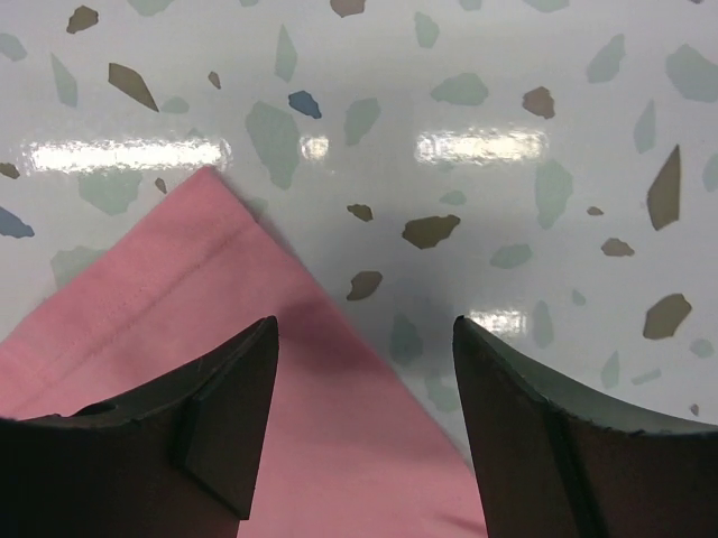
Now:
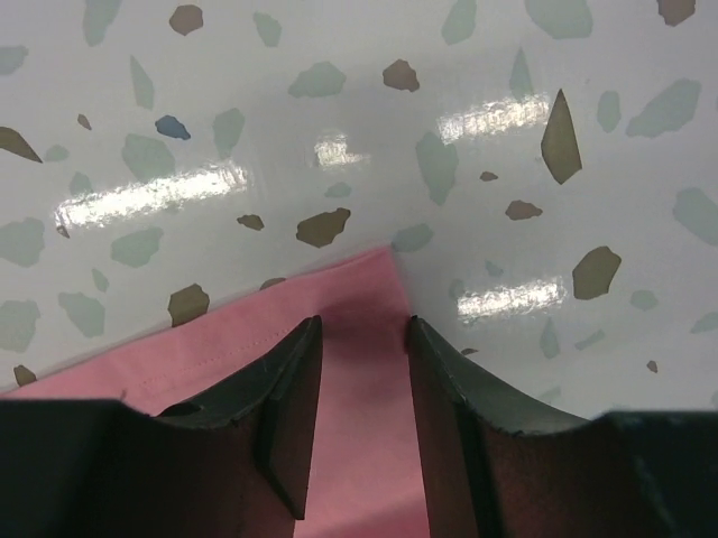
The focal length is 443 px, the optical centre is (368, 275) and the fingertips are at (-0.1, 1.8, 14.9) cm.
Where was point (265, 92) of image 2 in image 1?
[407, 89]
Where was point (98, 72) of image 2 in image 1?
[243, 33]
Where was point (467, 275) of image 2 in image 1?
[553, 299]
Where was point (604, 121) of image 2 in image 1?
[707, 181]
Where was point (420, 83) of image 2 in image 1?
[555, 113]
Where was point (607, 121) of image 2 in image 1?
[710, 181]
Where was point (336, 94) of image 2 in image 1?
[475, 106]
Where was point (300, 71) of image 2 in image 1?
[446, 76]
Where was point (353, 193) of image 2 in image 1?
[467, 203]
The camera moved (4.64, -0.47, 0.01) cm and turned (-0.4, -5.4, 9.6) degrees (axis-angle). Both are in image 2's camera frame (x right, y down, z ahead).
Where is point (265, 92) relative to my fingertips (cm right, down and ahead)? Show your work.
In image 1: (407, 89)
Lens distortion: small
Corrected for the turn = (407, 89) rotated by (0.4, 5.4, -9.6) degrees = (417, 76)
Parallax in x = 417 - 265 = 152 px
Pixels from centre = 417 - 368 = 49 px
Depth = (focal length * move right - pixels from centre * move ahead) / parallax = (443 * 4.64 - 49 * 0.01) / 152 = (2055.52 - 0.49) / 152 = 2055.03 / 152 = 13.5 cm
Right of the camera = (x - centre x) * depth / focal length = (265 - 368) * 13.5 / 443 = -3.1 cm
Down from the camera = (y - centre y) * depth / focal length = (92 - 275) * 13.5 / 443 = -5.6 cm
From the fingertips = (right, down, depth) - fingertips = (-3.1, -5.6, 13.5) - (-0.1, 1.8, 14.9) = (-3.0, -7.4, -1.4) cm
Between the fingers? no
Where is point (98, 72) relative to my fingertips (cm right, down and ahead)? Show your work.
In image 1: (243, 33)
Lens distortion: small
Corrected for the turn = (243, 33) rotated by (0.4, 5.4, -9.6) degrees = (249, 56)
Parallax in x = 249 - 98 = 151 px
Pixels from centre = 249 - 368 = -119 px
Depth = (focal length * move right - pixels from centre * move ahead) / parallax = (443 * 4.64 - (-119) * 0.01) / 151 = (2055.52 - (-1.19)) / 151 = 2056.71 / 151 = 13.6 cm
Right of the camera ~ -8.4 cm
Down from the camera ~ -6.4 cm
From the fingertips = (right, down, depth) - fingertips = (-8.4, -6.4, 13.6) - (-0.1, 1.8, 14.9) = (-8.3, -8.2, -1.3) cm
Between the fingers? no
